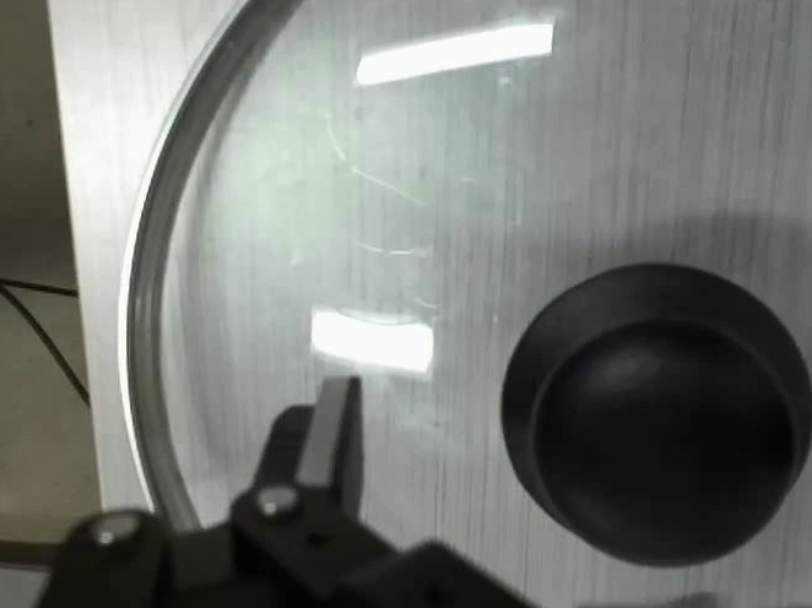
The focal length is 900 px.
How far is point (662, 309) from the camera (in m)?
0.155
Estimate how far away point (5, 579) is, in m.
1.169
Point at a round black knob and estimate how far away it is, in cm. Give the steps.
Position in the image: (655, 400)
Opposite edges: (531, 324), (784, 497)
Apparent size = sqrt((784 - 531)^2 + (497 - 324)^2) = 306 px
Actual size: about 5.3 cm
Distance from the camera = focal length * actual size / apparent size = 900 * 5.3 / 306 = 15.6 cm
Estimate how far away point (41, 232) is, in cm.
109.8
